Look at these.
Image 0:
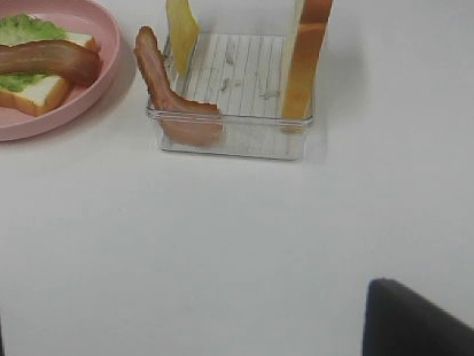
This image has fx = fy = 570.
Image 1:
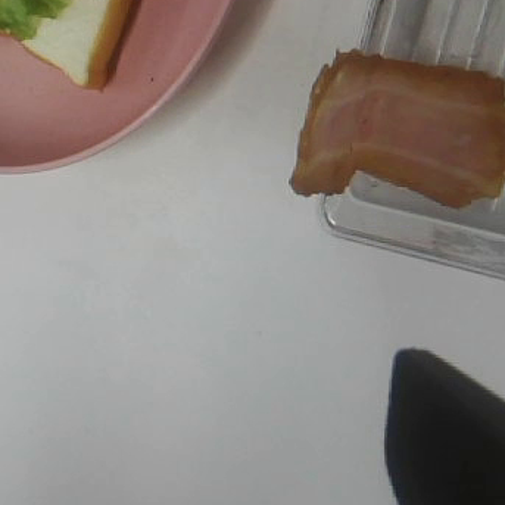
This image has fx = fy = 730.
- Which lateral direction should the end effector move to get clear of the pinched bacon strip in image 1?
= left
